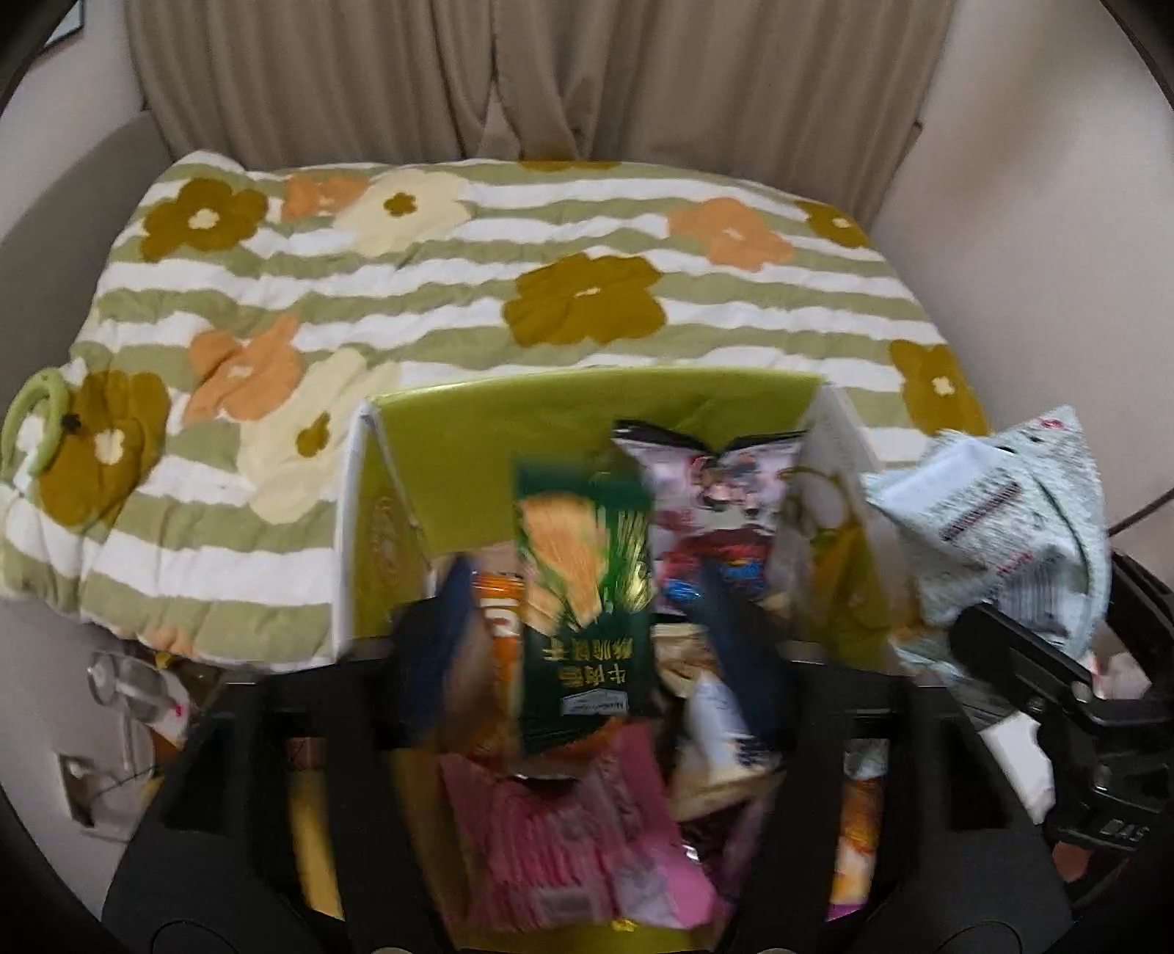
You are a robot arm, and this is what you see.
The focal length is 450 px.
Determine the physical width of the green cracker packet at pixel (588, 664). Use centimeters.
3.4 cm

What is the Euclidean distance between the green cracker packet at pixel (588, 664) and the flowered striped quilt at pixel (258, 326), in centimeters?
75.8 cm

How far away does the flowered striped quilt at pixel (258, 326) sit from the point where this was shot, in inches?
22.7 in

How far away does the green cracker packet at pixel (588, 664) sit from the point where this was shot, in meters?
0.109 m

